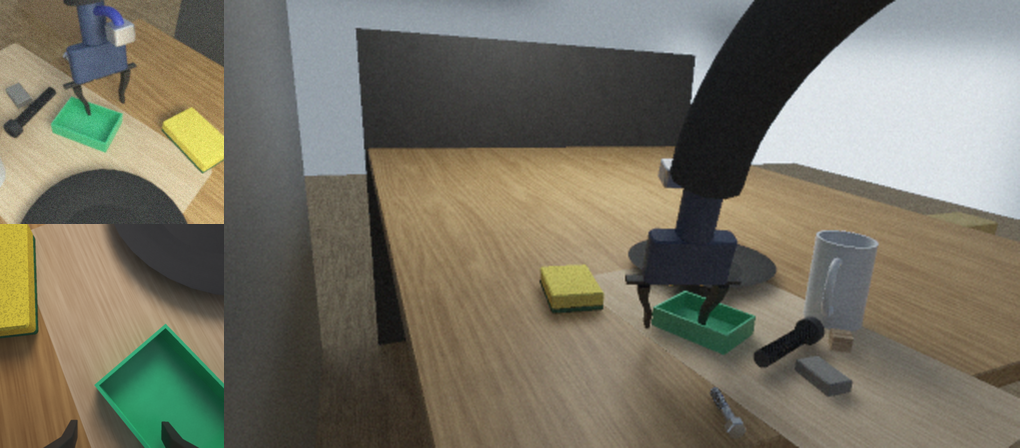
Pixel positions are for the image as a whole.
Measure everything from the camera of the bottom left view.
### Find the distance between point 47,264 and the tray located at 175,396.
17 cm

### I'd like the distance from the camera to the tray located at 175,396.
17 cm

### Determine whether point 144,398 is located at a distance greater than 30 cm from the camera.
No

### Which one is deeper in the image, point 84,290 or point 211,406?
Point 84,290

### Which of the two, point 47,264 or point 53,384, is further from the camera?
Point 47,264

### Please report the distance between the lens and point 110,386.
17 cm

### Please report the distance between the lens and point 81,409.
16 cm

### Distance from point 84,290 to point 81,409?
11 cm

